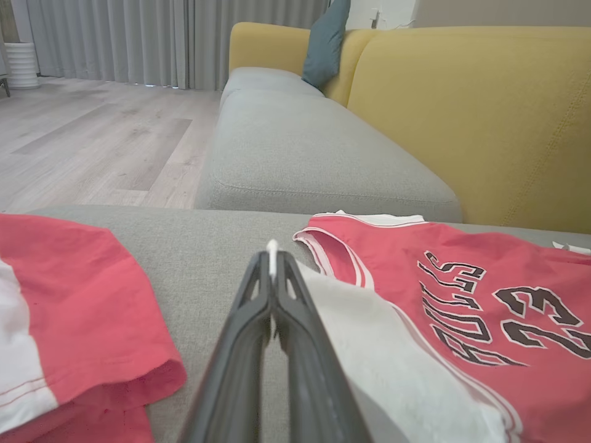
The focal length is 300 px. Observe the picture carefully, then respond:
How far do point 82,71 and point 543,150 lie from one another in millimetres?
3967

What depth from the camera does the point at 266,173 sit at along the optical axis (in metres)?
0.586

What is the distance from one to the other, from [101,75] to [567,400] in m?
4.052

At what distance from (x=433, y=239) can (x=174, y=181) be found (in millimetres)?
1155

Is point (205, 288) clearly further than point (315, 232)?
No

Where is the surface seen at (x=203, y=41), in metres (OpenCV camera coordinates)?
(-0.960, -1.887, 3.128)

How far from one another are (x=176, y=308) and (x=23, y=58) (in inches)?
130.79

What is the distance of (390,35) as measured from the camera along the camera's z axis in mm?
1214

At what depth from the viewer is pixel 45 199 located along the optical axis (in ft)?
3.281

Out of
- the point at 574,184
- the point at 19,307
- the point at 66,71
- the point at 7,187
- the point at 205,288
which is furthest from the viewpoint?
the point at 66,71

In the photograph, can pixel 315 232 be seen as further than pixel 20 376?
Yes

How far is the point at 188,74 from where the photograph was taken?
3244 mm

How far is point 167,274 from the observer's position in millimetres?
266

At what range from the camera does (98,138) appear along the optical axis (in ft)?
5.271

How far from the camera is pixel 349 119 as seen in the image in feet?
3.573

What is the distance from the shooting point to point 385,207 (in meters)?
0.604

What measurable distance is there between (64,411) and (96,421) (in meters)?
0.019

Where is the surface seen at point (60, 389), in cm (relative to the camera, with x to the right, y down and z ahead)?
(-11.2, 8.0, 12.9)

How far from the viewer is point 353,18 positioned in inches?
93.54

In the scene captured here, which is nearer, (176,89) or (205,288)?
(205,288)

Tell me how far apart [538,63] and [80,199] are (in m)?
1.340

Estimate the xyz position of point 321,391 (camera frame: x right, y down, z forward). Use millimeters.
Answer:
(5, 34, 60)

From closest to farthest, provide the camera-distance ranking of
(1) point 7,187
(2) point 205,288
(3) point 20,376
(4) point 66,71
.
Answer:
(3) point 20,376, (2) point 205,288, (1) point 7,187, (4) point 66,71
